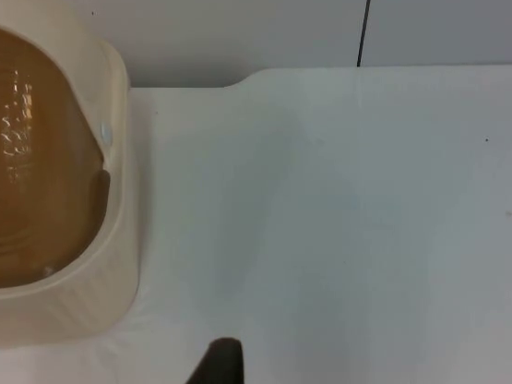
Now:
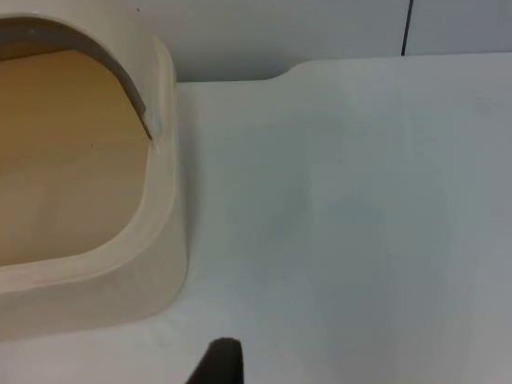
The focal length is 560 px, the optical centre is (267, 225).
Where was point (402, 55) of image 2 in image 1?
[358, 66]
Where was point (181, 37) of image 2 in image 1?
[135, 42]
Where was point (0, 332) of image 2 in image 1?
out of view
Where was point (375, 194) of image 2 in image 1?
[331, 205]
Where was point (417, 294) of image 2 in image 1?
[370, 305]
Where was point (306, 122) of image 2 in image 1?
[263, 131]
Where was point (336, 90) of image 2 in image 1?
[292, 99]
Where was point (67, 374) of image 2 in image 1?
out of view
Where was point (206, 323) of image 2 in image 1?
[158, 337]
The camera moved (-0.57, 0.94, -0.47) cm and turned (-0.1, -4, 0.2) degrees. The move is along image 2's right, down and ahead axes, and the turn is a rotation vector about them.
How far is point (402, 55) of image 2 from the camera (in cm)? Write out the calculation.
In image 1: (358, 66)
Lens distortion: small
Without the rotation = (358, 66) rotated by (0.1, 4, -0.2) degrees = (398, 62)
Disparity in y = 62 - 55 = 7 px, too small to triangulate
Depth by eye ≈ 66.8 cm
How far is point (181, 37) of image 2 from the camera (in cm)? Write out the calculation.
In image 1: (135, 42)
Lens distortion: small
Without the rotation = (135, 42) rotated by (0.1, 4, -0.2) degrees = (175, 44)
Disparity in y = 44 - 37 = 7 px, too small to triangulate
Depth by eye ≈ 65.1 cm
